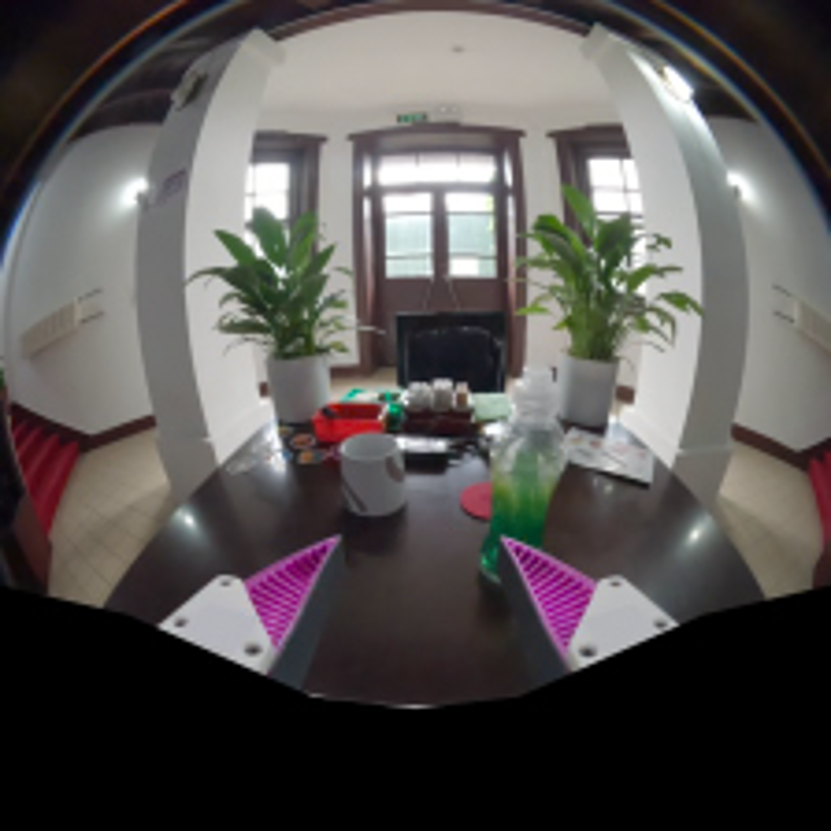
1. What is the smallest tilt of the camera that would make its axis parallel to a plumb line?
67°
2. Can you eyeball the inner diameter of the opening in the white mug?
78 mm
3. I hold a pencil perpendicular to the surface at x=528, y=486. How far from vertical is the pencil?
87°
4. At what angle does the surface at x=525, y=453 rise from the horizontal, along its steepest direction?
68°
